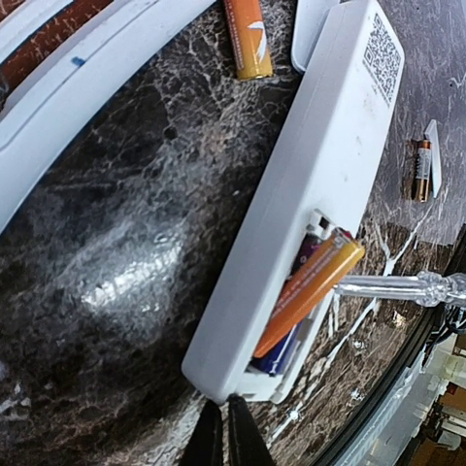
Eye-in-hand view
- To head to the orange battery at (247, 24), should the purple battery at (272, 363) move down or up in the image?
- Up
- To back off from the purple battery at (272, 363), should the gripper slide right or left?
- Left
